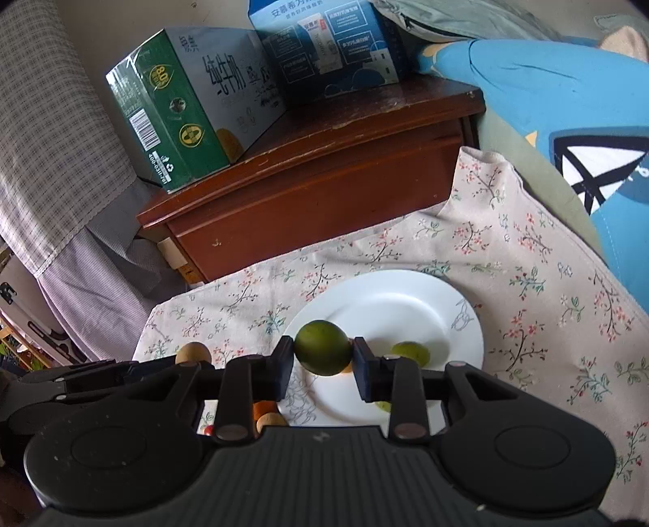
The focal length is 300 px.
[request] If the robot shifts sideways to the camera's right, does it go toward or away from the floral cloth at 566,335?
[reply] toward
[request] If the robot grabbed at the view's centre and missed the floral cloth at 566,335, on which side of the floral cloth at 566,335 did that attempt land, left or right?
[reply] left
